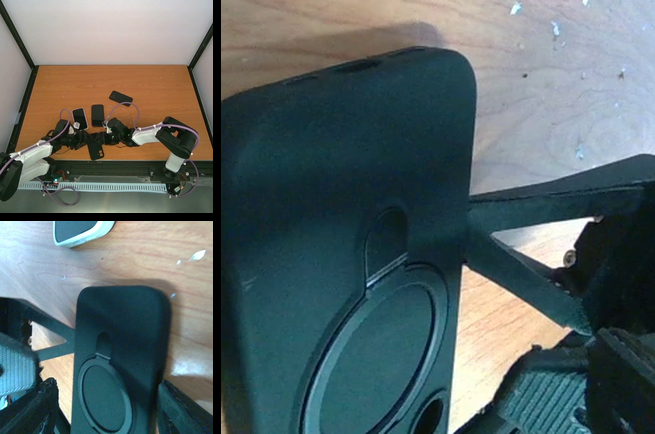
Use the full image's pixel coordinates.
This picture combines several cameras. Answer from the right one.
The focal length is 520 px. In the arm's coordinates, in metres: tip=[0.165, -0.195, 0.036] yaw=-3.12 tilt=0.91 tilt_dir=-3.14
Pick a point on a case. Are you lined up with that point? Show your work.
Case: pixel (329, 250)
Where the gripper would land if lowered straight down: (325, 318)
Offset right in the image: about 0.002 m
Offset up in the image: about 0.015 m
Image right, in the arm's axes = (cos(yaw), sin(yaw)) = (cos(-3.12), sin(-3.12)) = (-1.000, -0.022)
Image up, in the arm's axes = (-sin(yaw), cos(yaw)) = (0.022, -1.000)
Move = offset right * image right + offset up * image up = 0.002 * (-1.000, -0.022) + 0.015 * (0.022, -1.000) = (-0.002, -0.015) m
Goal = tip + move = (0.165, -0.195) + (-0.002, -0.015) = (0.163, -0.210) m
Distance to move = sqrt((-0.002)^2 + (-0.015)^2) = 0.015 m
Lined up (within 0.02 m)? 0.015 < 0.02, so yes
